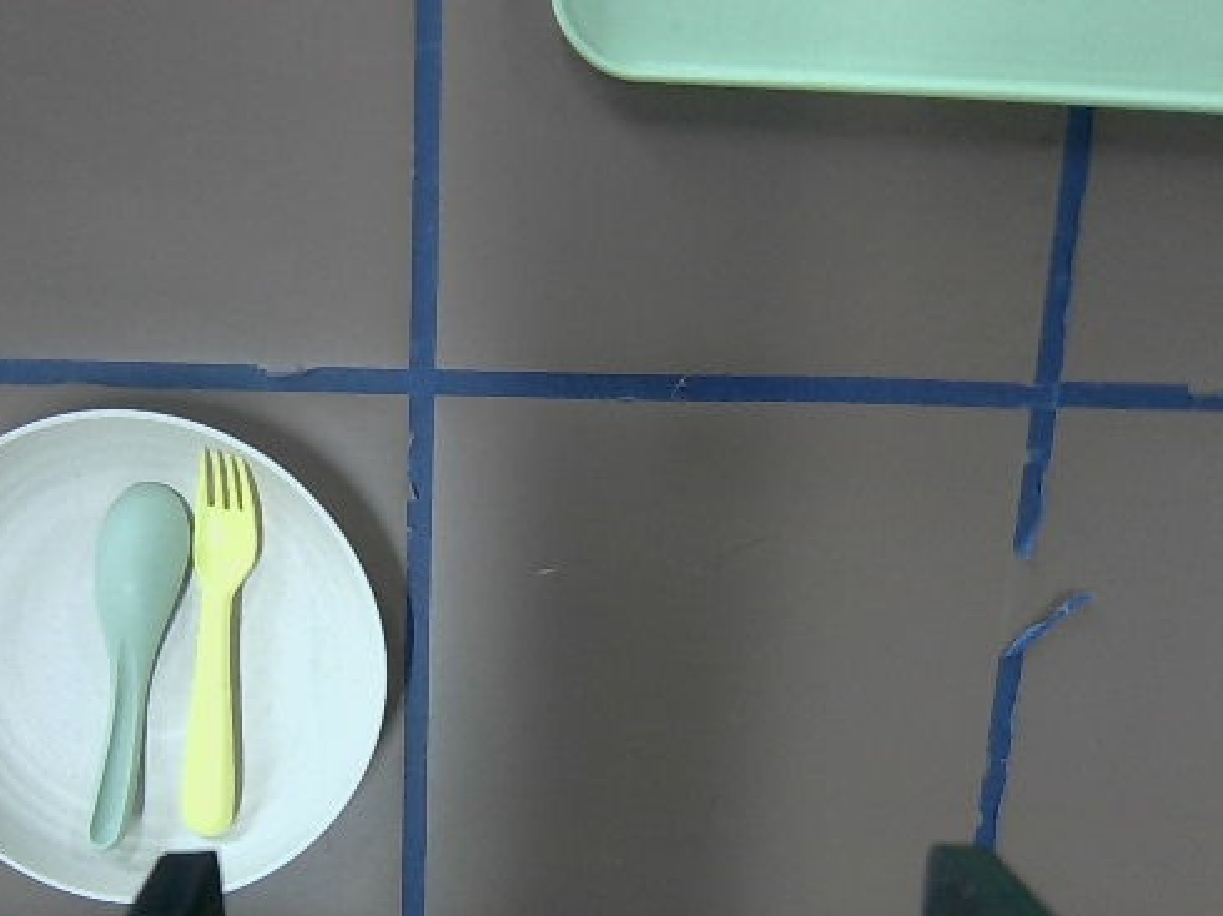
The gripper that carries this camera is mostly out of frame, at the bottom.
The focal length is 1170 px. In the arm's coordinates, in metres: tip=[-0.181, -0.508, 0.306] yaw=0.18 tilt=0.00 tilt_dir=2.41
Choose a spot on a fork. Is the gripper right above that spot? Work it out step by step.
Fork: at (225, 547)
Where the gripper would land: (534, 533)
Gap right in the picture ~ -0.120 m
Gap up in the picture ~ -0.002 m
Picture right, in the arm's axes = (cos(yaw), sin(yaw)) = (cos(0.18), sin(0.18)) = (0.984, 0.179)
Picture up, in the arm's axes = (-sin(yaw), cos(yaw)) = (-0.179, 0.984)
Move = gap right * picture right + gap up * picture up = -0.120 * (0.984, 0.179) + (-0.002) * (-0.179, 0.984) = (-0.118, -0.023) m
Target = tip + move = (-0.181, -0.508) + (-0.118, -0.023) = (-0.299, -0.531) m
Length of the move = sqrt((-0.118)**2 + (-0.023)**2) = 0.120 m
Lined up (within 0.02 m)? 0.120 >= 0.02, so no
